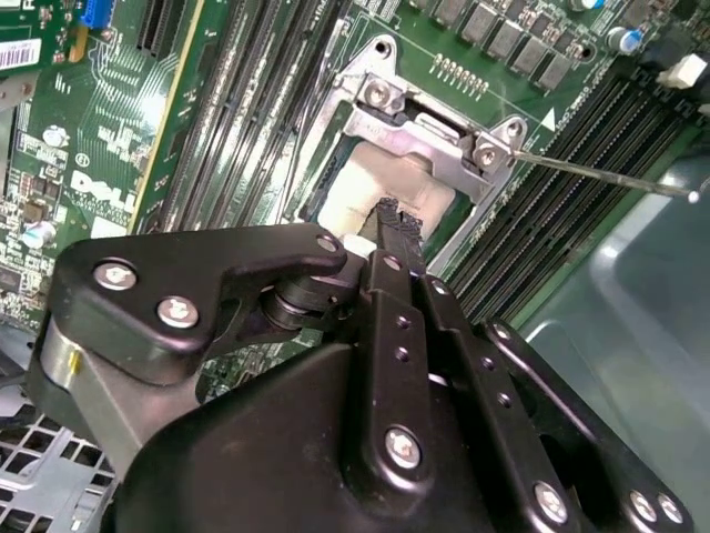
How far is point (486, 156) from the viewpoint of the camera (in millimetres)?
162

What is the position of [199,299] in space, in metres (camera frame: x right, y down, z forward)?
(-0.026, 0.006, 0.075)

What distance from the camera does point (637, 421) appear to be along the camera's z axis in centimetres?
14.2

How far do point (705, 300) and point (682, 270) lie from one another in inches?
0.59

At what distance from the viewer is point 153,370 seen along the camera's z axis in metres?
0.07

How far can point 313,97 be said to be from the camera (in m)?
0.15

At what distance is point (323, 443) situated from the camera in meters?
0.07

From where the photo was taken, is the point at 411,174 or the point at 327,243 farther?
the point at 411,174

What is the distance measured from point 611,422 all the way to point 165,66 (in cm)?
19.6

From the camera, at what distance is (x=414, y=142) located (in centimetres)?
15.3

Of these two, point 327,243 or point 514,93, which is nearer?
point 327,243

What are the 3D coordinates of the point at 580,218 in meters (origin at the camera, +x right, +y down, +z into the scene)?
(0.093, -0.019, 0.179)

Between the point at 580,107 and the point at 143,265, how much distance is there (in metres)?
0.15

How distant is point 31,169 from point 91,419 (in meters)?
0.14

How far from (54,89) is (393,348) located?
0.15m

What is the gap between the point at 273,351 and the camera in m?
0.22

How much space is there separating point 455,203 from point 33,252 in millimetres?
180

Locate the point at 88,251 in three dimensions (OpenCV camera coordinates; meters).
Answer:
(-0.043, -0.002, 0.071)

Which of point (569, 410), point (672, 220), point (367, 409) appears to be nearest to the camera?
point (367, 409)

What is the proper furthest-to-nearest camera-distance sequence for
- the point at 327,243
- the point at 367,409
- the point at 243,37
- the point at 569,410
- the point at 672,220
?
the point at 672,220
the point at 243,37
the point at 327,243
the point at 569,410
the point at 367,409

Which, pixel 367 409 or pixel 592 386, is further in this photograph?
pixel 592 386

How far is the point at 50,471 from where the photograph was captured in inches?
8.98

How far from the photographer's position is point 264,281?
9.9 cm
